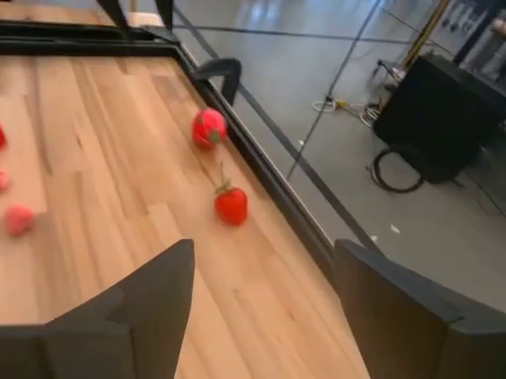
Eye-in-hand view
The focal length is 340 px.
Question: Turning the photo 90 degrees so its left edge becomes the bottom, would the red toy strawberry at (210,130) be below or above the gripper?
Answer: below

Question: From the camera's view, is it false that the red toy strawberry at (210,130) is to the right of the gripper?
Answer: yes

